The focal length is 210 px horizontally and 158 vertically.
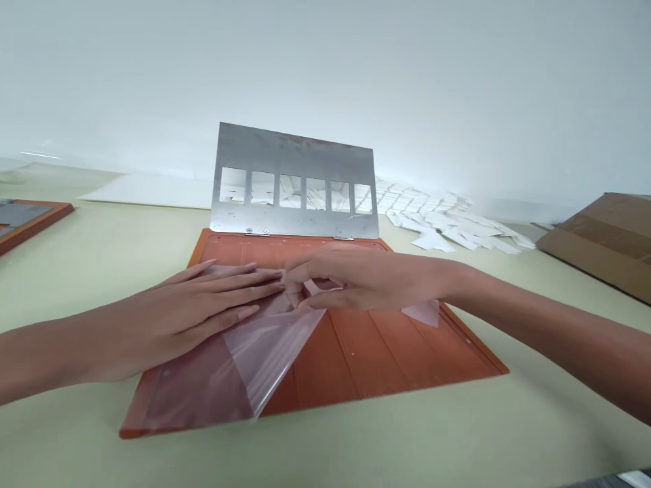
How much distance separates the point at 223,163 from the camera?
0.318 metres

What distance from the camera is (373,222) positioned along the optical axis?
0.403 metres

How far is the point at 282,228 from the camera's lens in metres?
0.334

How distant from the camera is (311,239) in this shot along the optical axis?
0.351 metres

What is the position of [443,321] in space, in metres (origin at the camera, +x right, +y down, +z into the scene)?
(0.132, 0.116, 0.261)

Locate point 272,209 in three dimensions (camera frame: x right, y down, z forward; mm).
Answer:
(-87, -73, 335)

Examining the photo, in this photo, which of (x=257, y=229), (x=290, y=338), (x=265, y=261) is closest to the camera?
(x=290, y=338)

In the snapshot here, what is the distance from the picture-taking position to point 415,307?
0.265 metres

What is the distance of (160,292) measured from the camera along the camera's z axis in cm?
15.6

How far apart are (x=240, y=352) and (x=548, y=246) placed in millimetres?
729

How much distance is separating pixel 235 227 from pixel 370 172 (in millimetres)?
285

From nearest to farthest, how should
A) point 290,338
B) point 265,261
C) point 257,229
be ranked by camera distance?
point 290,338 < point 265,261 < point 257,229

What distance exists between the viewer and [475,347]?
9.44 inches

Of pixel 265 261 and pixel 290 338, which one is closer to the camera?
pixel 290 338

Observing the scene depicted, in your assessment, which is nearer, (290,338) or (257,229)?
(290,338)

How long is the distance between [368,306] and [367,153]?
0.394 meters

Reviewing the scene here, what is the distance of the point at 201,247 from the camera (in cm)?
26.5

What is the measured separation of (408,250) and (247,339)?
346 mm

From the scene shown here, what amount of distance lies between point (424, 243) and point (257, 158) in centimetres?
38.5

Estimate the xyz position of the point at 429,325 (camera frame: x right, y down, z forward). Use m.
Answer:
(0.111, 0.118, 0.248)

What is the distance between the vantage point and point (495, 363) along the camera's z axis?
0.228 meters

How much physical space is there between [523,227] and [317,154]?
82.1cm
